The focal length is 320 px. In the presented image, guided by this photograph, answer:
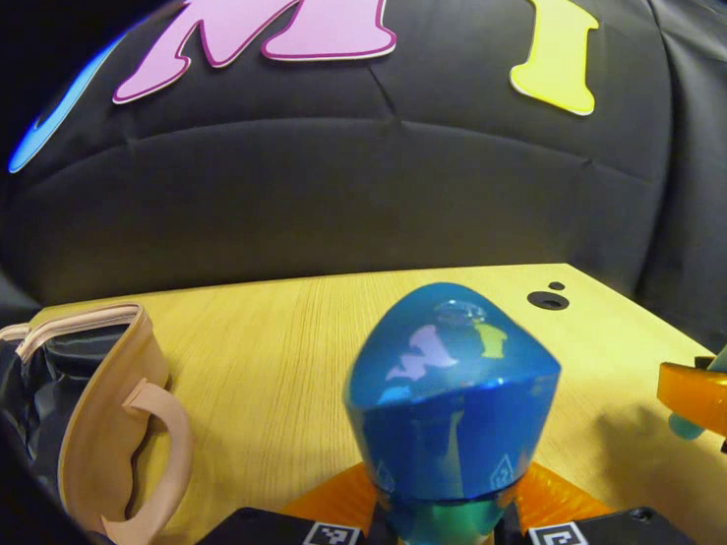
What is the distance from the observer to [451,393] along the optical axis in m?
0.05

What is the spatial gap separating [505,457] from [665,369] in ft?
0.56

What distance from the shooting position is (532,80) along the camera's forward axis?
30.6cm

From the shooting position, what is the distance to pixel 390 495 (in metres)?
0.07

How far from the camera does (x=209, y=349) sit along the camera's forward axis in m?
0.30

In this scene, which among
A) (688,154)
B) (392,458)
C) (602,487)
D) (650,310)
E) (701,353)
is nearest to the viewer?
(392,458)

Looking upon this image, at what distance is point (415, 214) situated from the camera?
40.3cm

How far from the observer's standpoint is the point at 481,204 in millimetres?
400

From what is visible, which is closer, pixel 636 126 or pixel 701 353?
pixel 701 353

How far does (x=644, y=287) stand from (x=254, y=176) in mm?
749

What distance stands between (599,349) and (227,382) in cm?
36.5

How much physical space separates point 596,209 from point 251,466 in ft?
1.91

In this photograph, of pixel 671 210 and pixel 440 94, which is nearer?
pixel 440 94

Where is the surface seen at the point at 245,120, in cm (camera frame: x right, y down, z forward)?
(-15.3, -20.4, 31.8)

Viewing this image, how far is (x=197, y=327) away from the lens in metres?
0.34

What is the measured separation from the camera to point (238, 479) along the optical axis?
151 millimetres

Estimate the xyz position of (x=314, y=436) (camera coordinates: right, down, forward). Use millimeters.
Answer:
(-41, 124, 189)

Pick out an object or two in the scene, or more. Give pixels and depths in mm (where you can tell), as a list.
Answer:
- glossy blue bottle [450, 410]: 51 mm
- open suitcase [104, 419]
- counter [281, 342]: 305 mm
